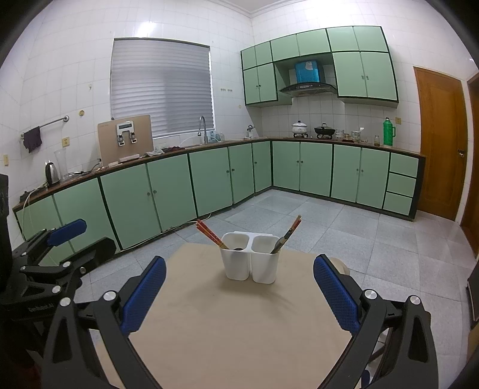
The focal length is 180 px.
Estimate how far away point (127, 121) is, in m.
1.345
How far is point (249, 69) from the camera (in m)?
2.421
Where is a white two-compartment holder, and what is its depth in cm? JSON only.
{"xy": [255, 259], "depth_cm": 43.1}
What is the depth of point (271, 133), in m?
3.096
